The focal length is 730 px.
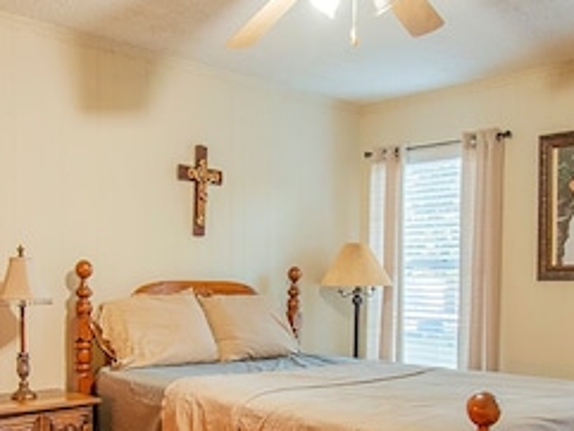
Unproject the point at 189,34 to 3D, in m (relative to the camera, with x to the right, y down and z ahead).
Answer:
(-0.52, -0.92, 3.96)

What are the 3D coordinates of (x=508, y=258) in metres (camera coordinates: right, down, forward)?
(1.34, 0.28, 4.64)

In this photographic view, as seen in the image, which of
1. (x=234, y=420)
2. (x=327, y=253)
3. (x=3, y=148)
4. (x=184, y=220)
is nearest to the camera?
(x=234, y=420)

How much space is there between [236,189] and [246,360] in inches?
49.0

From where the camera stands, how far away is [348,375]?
3.47m

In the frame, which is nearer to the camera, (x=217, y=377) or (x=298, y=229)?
(x=217, y=377)

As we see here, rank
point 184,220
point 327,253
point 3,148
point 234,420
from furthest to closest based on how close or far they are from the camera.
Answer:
point 327,253
point 184,220
point 3,148
point 234,420

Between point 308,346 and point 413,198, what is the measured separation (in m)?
1.24

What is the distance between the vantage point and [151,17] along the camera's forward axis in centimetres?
370

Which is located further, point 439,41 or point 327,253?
point 327,253

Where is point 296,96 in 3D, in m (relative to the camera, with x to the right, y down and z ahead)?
(0.04, -0.78, 5.12)

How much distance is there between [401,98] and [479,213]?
107 centimetres

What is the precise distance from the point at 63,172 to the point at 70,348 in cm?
93

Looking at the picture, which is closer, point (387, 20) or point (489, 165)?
point (387, 20)

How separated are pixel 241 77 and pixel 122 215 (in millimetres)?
1248

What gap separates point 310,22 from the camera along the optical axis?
3786 mm

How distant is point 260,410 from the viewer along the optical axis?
2678mm

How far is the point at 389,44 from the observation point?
13.6 feet

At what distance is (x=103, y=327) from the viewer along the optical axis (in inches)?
147

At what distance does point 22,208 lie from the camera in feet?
11.9

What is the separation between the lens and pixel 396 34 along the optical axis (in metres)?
3.99

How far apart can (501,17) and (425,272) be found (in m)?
1.82

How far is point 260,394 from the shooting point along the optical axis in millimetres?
2851
